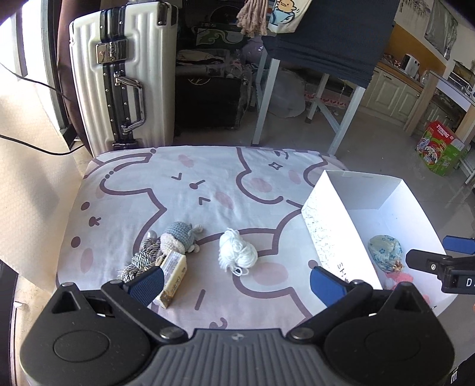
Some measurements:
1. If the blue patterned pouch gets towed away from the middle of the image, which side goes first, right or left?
Right.
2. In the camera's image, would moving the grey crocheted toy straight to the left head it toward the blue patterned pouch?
No.
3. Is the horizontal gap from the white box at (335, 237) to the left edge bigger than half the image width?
Yes.
